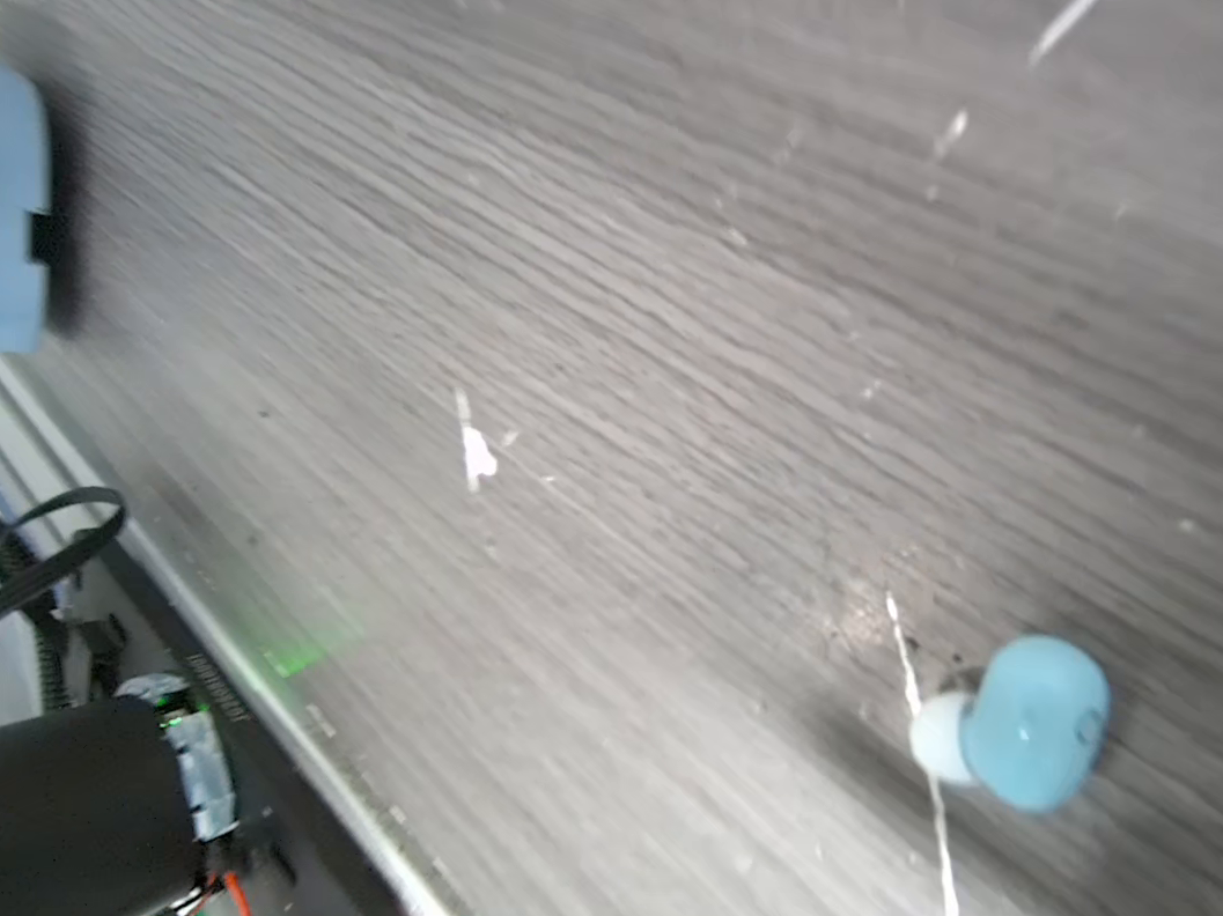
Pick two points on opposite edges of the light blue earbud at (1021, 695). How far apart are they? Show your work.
True size ≈ 2.0 cm
Edge pixels: (988, 788), (1044, 636)
Size in pixels = sqrt((1044 - 988)^2 + (788 - 636)^2) = 162 px
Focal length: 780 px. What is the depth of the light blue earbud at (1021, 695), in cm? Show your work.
Depth = focal length * true size / size in pixels = 780 * 2.0 / 162 = 9.6 cm
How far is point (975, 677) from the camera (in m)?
0.114
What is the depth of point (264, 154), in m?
0.203
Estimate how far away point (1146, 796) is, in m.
0.103
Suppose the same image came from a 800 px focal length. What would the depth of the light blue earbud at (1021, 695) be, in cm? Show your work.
Depth = focal length * true size / size in pixels = 800 * 2.0 / 162 = 9.9 cm
